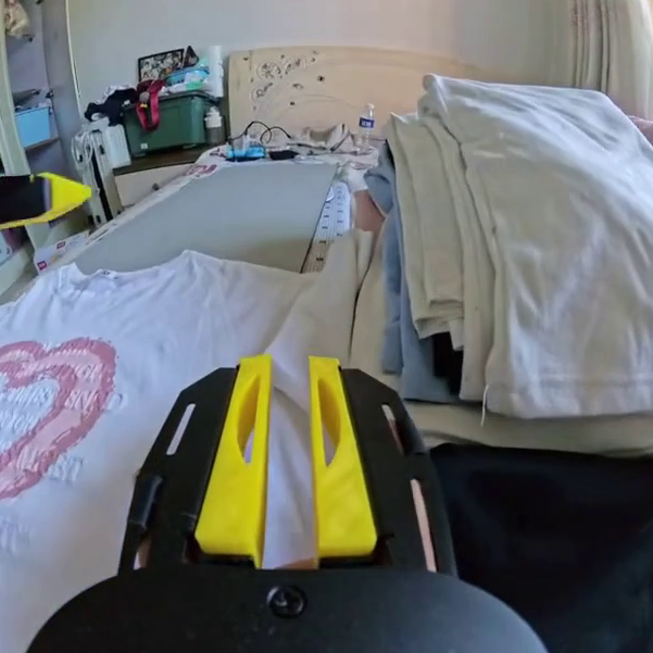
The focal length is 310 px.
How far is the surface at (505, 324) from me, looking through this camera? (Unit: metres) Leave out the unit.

0.28

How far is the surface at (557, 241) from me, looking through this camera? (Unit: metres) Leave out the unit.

0.28

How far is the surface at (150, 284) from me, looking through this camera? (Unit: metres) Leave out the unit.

0.76

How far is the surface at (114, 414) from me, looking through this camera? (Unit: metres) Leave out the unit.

0.43

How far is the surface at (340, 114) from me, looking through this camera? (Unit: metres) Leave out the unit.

3.31

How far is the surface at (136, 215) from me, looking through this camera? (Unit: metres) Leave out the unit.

1.34

